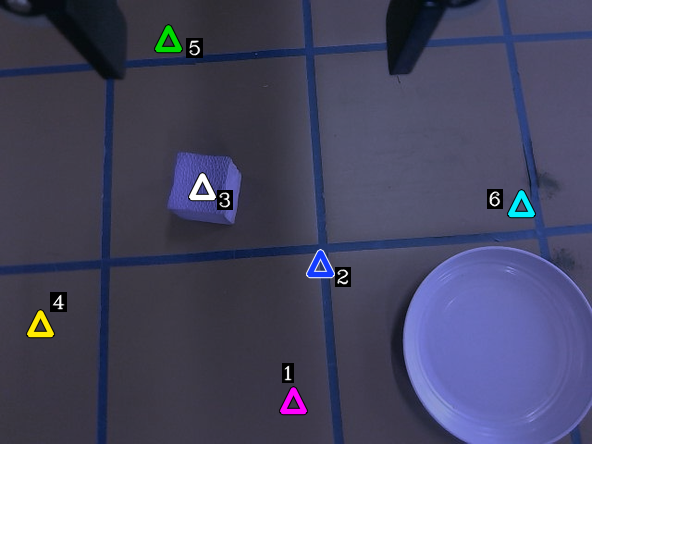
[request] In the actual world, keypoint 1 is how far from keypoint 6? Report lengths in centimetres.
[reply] 33.0 centimeters
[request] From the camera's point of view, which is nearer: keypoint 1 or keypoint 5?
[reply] Keypoint 1
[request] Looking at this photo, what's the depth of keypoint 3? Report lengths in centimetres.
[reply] 42.2 centimeters
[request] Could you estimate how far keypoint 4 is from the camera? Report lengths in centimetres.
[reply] 45.9 centimeters
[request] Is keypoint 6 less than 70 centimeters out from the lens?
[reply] Yes
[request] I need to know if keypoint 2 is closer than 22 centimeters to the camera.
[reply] No
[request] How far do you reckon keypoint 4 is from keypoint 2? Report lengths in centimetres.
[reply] 30.9 centimeters
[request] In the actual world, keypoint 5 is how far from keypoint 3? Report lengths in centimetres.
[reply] 22.4 centimeters
